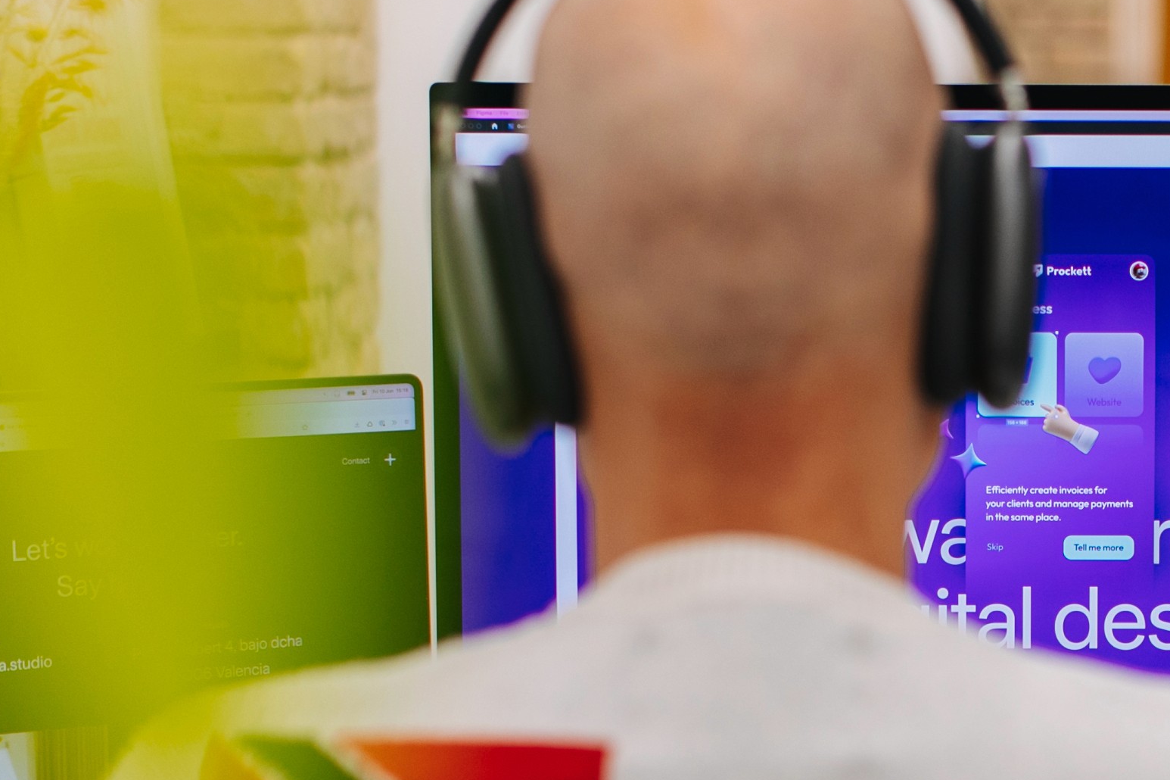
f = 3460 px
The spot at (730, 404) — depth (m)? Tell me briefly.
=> Its depth is about 1.23m.
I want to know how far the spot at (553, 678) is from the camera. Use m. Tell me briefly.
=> Close to 1.15m.
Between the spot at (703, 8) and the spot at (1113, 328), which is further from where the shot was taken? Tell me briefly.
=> The spot at (1113, 328) is more distant.
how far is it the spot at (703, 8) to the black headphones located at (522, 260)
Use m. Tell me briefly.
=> Best guess: 0.11m.
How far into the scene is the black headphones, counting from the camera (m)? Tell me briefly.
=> Roughly 1.26m.
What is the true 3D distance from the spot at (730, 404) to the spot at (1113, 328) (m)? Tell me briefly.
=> Around 0.64m.
